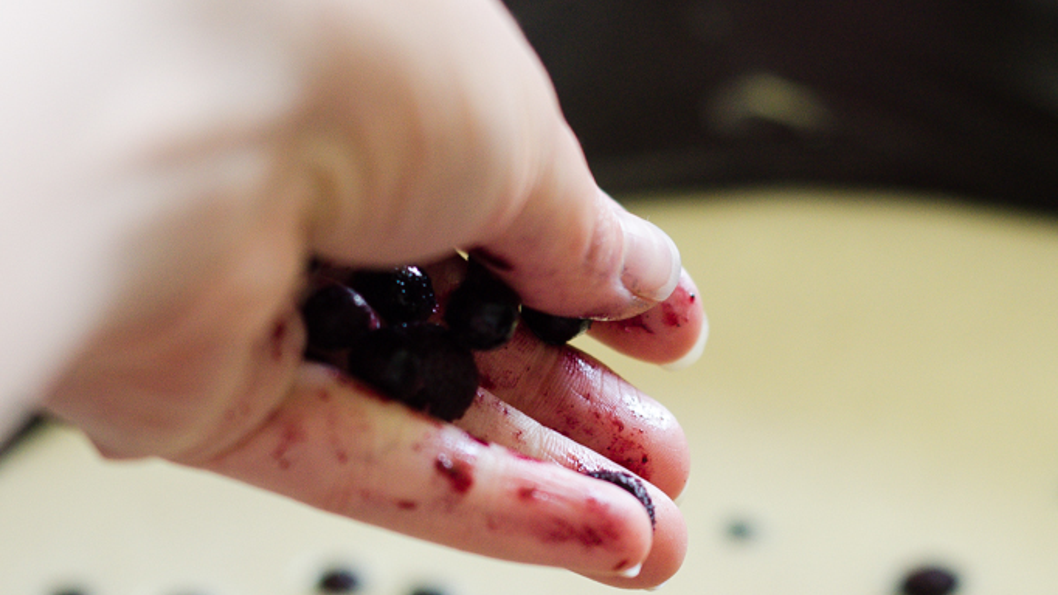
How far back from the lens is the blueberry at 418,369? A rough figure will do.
30 centimetres

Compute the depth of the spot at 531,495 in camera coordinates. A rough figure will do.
30 centimetres

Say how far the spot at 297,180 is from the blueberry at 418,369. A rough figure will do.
3 centimetres

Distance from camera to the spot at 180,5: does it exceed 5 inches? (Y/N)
Y

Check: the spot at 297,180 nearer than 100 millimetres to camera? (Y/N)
N

